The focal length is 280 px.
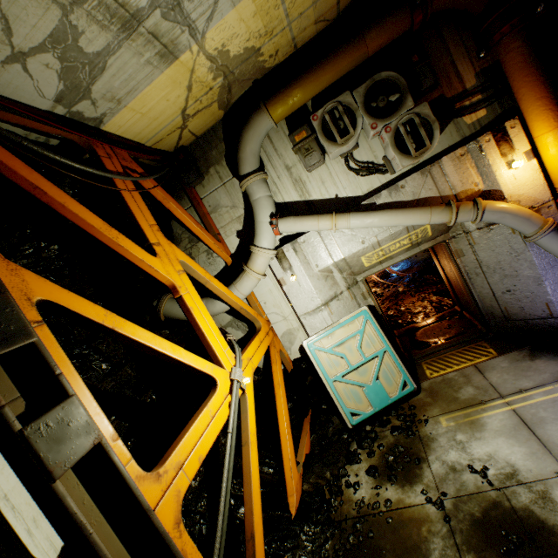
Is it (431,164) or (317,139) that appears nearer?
(431,164)

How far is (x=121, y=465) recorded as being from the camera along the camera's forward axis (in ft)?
8.32

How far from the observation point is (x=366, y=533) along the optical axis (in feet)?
12.7

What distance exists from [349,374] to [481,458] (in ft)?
7.93

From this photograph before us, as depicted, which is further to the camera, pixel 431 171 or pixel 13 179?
pixel 431 171

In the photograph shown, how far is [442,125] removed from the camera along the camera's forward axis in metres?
5.34

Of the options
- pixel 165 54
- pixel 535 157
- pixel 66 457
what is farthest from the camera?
pixel 535 157

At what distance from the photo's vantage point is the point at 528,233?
4.82 m

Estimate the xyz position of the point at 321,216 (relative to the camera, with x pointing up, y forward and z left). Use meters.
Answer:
(1.26, 5.65, -0.86)

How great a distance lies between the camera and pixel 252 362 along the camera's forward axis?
5.40 metres

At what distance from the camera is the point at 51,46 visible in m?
3.05

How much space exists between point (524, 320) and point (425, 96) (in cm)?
480

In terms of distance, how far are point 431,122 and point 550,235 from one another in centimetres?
276

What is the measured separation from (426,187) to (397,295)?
6.18 m

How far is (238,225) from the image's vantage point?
6672 mm

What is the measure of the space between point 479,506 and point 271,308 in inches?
192

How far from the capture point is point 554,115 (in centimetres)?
443

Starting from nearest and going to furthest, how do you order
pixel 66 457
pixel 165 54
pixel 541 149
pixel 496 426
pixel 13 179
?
pixel 66 457 < pixel 13 179 < pixel 165 54 < pixel 496 426 < pixel 541 149

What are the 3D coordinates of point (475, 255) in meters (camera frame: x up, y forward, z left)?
(0.50, 5.77, -4.07)

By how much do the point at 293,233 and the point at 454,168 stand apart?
3.34 meters

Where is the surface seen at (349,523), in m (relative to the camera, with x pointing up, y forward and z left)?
(-3.61, 4.12, -1.04)

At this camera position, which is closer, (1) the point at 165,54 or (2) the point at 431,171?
(1) the point at 165,54

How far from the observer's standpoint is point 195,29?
3768 mm
